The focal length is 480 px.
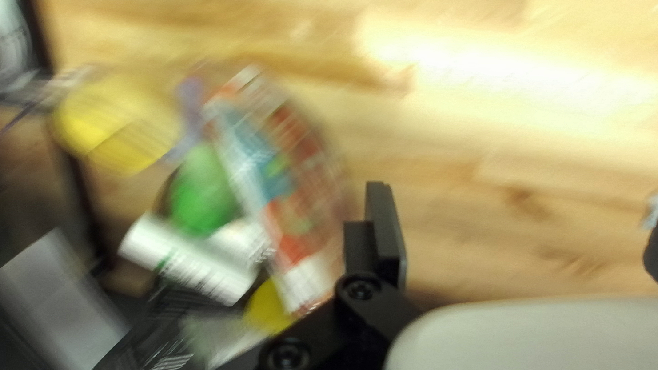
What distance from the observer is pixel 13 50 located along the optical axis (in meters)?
0.508

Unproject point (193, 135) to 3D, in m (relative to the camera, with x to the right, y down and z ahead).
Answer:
(-0.110, -0.040, 0.383)

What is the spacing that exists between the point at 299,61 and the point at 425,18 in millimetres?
121

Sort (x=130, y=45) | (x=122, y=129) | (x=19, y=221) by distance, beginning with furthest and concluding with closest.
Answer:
(x=19, y=221) > (x=130, y=45) > (x=122, y=129)

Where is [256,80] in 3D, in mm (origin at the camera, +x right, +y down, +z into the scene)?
(-69, -99, 451)

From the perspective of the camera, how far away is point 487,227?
0.491 metres

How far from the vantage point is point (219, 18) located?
0.449 meters

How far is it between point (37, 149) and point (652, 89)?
662mm

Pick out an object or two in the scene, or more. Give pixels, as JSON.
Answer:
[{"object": "bluish scrap", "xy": [656, 210]}]

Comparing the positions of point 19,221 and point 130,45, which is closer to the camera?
point 130,45

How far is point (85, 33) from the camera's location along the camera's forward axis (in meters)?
0.496

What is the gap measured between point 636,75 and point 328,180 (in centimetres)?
27.4

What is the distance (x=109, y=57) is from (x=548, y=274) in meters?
0.520

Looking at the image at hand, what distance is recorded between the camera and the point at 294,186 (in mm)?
360

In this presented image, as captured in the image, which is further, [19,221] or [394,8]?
[19,221]

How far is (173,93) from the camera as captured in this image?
369 mm

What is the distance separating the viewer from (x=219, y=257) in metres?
0.428

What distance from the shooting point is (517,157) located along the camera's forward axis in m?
0.443
